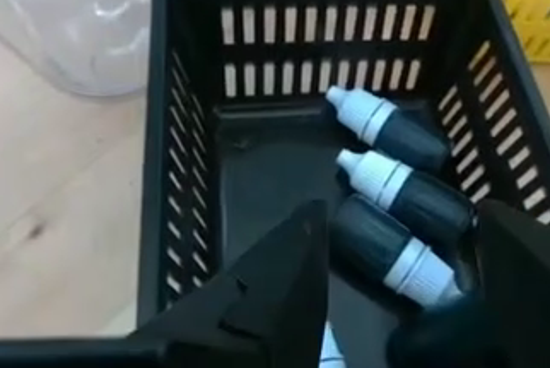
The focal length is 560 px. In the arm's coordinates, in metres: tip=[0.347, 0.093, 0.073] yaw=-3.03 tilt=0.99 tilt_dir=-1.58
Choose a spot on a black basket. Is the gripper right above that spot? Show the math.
Black basket: pixel (260, 40)
Spot straight below the gripper: (339, 331)
Error right in the image ≈ -0.034 m
Error up in the image ≈ 0.084 m
Image right, in the arm's axes = (cos(yaw), sin(yaw)) = (cos(-3.03), sin(-3.03)) = (-0.994, -0.111)
Image up, in the arm's axes = (-sin(yaw), cos(yaw)) = (0.111, -0.994)
Move = error right · image right + error up · image up = -0.034 · (-0.994, -0.111) + 0.084 · (0.111, -0.994) = (0.043, -0.080) m
Goal = tip + move = (0.347, 0.093) + (0.043, -0.080) = (0.390, 0.013) m
Distance to move = √(0.043² + (-0.080)²) = 0.091 m
Lined up (within 0.02 m)? 0.091 ≥ 0.02, so no
